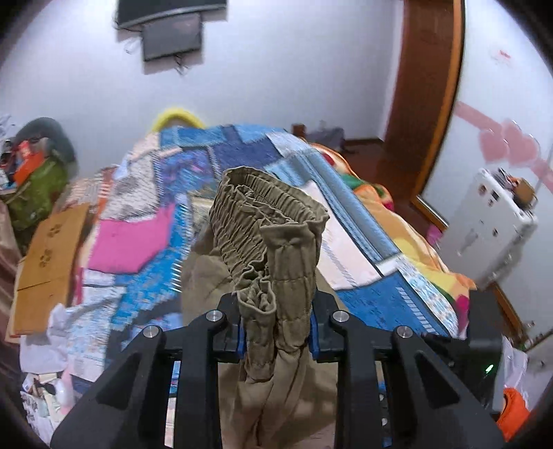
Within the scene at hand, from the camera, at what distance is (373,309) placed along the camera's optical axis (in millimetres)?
291

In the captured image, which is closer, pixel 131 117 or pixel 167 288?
pixel 167 288

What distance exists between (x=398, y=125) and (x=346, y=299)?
227.7 cm

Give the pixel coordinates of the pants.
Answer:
[266, 221]

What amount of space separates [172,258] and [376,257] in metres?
0.39

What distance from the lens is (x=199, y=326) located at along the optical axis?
0.226 ft

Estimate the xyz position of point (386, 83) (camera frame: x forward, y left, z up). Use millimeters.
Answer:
(1707, -1176, 1509)

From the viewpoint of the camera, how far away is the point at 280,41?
1137mm

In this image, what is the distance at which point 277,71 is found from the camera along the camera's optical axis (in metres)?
1.31

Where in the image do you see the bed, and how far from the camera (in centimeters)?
[363, 242], 42.1 centimeters

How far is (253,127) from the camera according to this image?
75.5cm

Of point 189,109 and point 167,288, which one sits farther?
point 189,109

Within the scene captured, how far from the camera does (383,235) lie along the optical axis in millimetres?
432

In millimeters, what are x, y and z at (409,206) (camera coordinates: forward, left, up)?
(1356, -977, 118)

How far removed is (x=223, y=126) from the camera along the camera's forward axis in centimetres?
77.5

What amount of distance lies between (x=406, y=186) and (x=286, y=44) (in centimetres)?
151.3

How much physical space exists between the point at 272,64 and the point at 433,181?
1417 millimetres

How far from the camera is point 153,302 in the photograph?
272 mm

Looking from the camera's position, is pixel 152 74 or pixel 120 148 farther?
pixel 120 148
